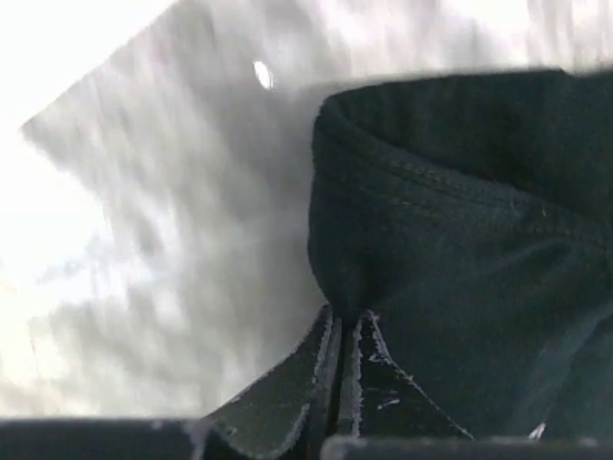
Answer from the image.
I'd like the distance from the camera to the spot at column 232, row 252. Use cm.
15.2 centimetres.
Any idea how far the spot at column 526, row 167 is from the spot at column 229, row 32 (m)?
0.083 metres.
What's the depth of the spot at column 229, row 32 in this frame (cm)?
13.6 centimetres.
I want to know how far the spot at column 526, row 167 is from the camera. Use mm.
156 millimetres.
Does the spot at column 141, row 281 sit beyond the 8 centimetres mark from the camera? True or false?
True.
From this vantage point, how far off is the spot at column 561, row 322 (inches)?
6.4 inches.
